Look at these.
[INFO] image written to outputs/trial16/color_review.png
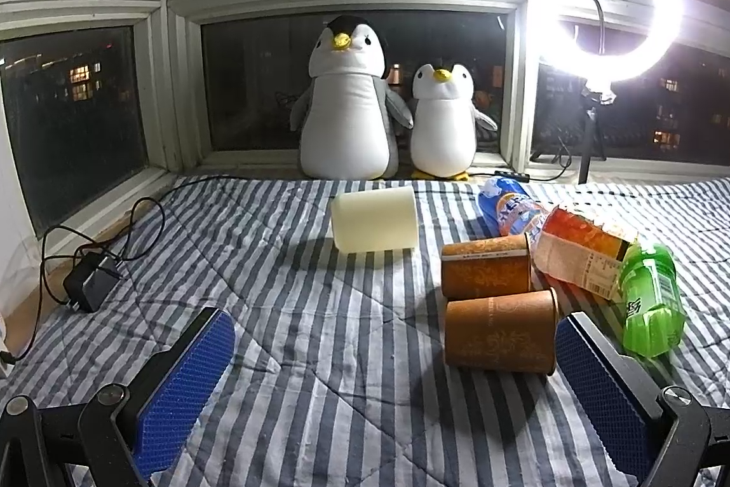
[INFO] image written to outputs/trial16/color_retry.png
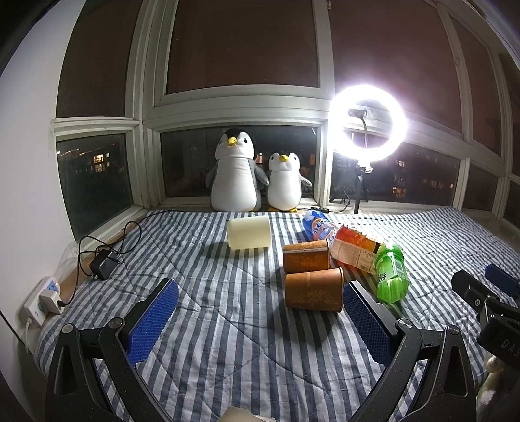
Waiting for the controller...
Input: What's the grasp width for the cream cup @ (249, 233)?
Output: 10.2 centimeters
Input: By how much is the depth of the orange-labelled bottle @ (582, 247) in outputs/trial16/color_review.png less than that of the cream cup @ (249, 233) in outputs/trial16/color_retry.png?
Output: 8.3 centimeters
